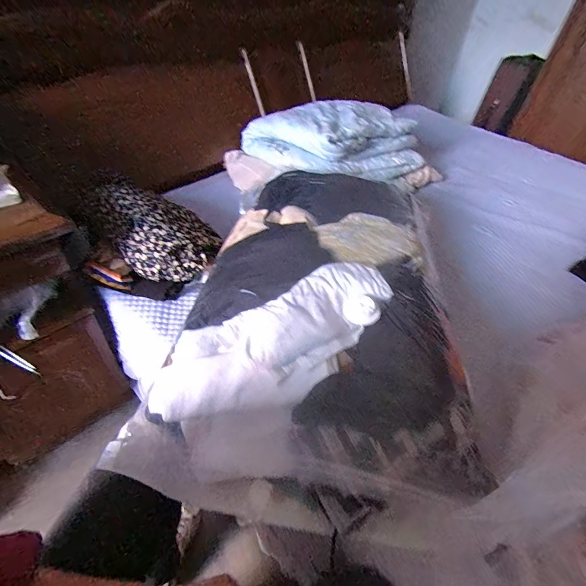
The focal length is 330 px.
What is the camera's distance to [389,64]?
68.17 inches

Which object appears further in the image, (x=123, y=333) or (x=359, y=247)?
(x=123, y=333)

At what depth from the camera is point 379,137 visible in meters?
1.004

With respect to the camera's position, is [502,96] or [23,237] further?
[502,96]

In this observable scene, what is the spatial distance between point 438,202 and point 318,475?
0.954 metres

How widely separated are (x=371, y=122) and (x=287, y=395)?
860mm

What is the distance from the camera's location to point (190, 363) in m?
0.462

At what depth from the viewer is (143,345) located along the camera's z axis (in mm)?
854

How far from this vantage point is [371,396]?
1.442ft

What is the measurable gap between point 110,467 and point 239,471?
16.3 centimetres

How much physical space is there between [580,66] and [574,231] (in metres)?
1.163

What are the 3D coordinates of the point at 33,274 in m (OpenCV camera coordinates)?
(-0.459, -0.033, 0.585)

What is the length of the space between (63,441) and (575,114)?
2.528 meters

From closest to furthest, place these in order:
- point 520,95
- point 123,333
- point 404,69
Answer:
point 123,333, point 404,69, point 520,95

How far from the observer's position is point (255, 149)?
1.072 m

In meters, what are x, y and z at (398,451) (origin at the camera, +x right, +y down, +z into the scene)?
(0.132, 0.197, 0.413)

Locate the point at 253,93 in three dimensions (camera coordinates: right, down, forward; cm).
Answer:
(-12.4, -62.5, 103.8)

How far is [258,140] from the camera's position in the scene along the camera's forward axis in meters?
1.059

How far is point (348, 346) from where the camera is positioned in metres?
0.484

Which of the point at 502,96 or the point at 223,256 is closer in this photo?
the point at 223,256

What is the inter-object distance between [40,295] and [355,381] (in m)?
0.600

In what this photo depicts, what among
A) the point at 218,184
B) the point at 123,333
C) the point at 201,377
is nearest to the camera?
the point at 201,377

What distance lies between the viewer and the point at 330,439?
435mm
